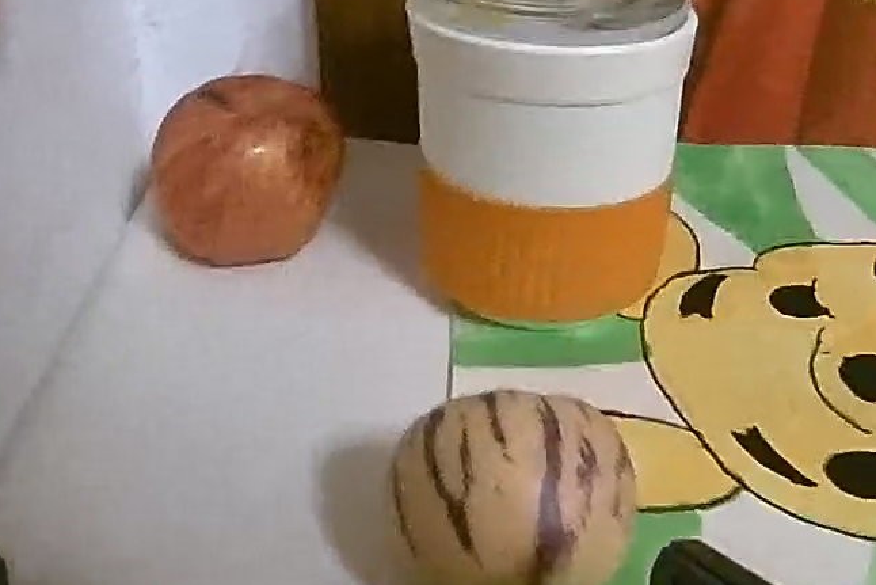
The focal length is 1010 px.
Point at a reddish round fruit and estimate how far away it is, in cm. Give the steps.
Pixel: (247, 156)
Opposite edges: (152, 170), (341, 170)
Apparent span = 341 - 152 = 189 px
Actual span ≈ 6.1 cm
Distance = focal length × actual span / apparent span = 1010 × 6.1 / 189 = 32.6 cm
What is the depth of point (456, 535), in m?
0.19
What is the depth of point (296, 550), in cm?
23.1
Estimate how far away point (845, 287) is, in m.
0.30
